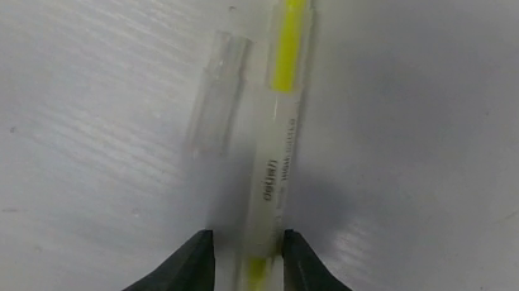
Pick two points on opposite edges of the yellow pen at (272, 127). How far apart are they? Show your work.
Actual size ≈ 1.1 cm
Opposite edges: (257, 125), (296, 130)
Apparent size = √((296 − 257)² + (130 − 125)²) = 39 px
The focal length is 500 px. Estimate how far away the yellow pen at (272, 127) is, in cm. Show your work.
Depth = focal length × actual size ÷ apparent size = 500 × 1.1 ÷ 39 = 14.1 cm
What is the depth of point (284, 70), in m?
0.130
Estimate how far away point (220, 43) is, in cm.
12.8
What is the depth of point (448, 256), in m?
0.151
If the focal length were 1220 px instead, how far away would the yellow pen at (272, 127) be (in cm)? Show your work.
Depth = focal length × actual size ÷ apparent size = 1220 × 1.1 ÷ 39 = 34.4 cm
